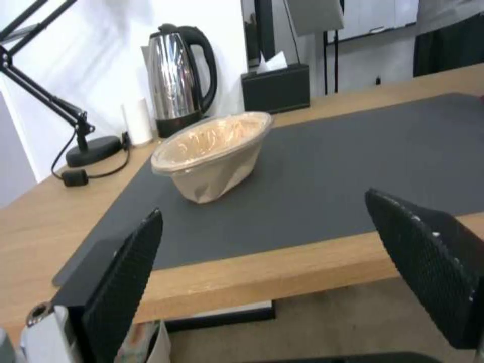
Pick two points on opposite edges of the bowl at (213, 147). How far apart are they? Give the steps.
Actual size: about 12.6 cm
Edge pixels: (197, 122), (238, 183)
Apparent size = sqrt((238 - 197)^2 + (183 - 122)^2) = 73 px
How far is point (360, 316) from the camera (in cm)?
120.4
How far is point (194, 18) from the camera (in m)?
0.775
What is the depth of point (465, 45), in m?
0.944
